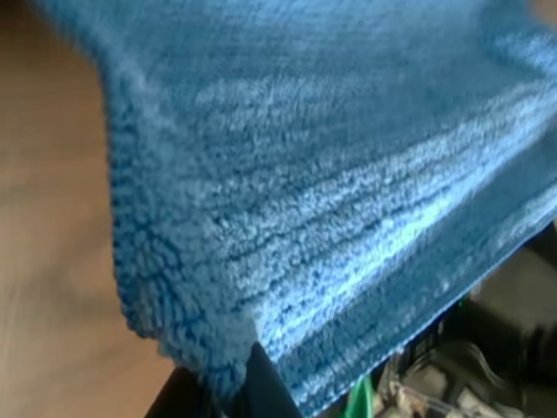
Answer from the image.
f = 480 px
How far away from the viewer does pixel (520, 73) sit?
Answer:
25.6 cm
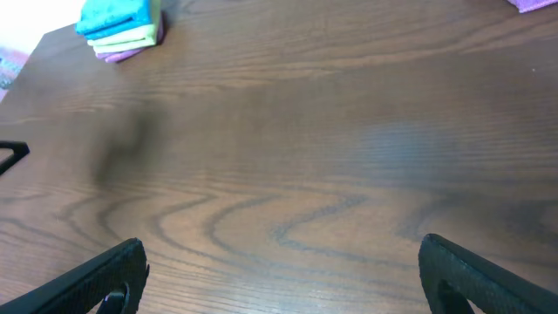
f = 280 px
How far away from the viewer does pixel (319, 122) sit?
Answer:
36.7 cm
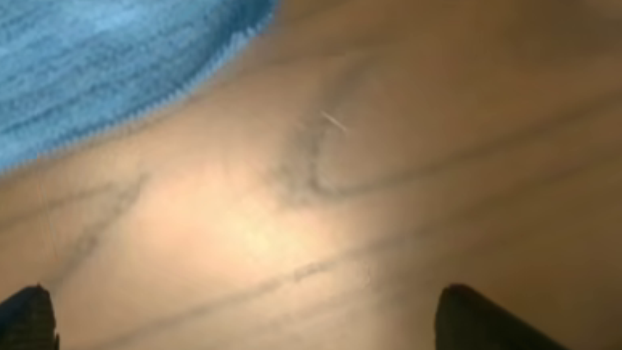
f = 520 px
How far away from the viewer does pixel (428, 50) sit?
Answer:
16.4 cm
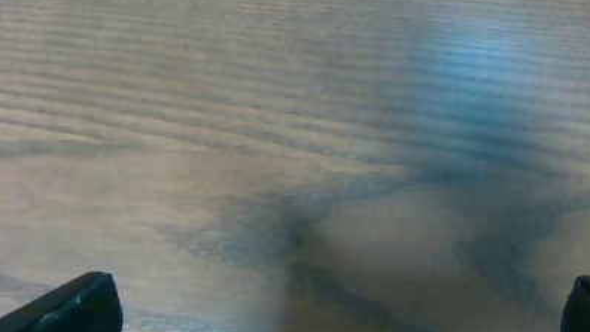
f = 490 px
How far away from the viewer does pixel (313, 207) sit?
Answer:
20.1 cm
